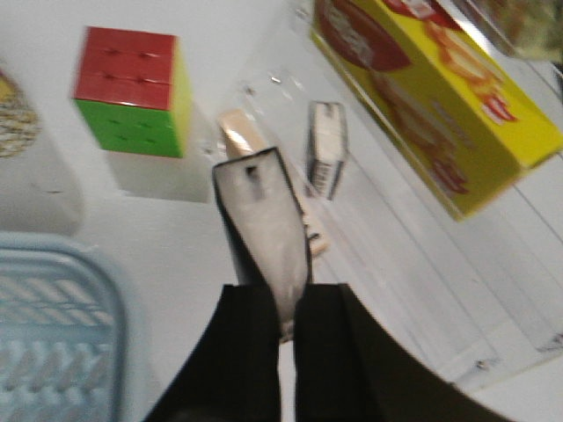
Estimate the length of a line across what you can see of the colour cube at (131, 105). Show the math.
Real size ≈ 12.2 cm
Opposite edges: (127, 151), (139, 32)
Size in pixels = sqrt((139 - 127)^2 + (151 - 32)^2) = 120 px
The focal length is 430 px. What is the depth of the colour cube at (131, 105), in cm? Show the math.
Distance from the camera = focal length * real size / size in pixels = 430 * 12.2 / 120 = 43.7 cm
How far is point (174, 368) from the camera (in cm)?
40.1
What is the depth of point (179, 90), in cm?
43.9
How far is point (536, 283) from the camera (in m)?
0.473
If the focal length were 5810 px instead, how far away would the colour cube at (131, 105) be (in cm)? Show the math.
Distance from the camera = focal length * real size / size in pixels = 5810 * 12.2 / 120 = 590.7 cm
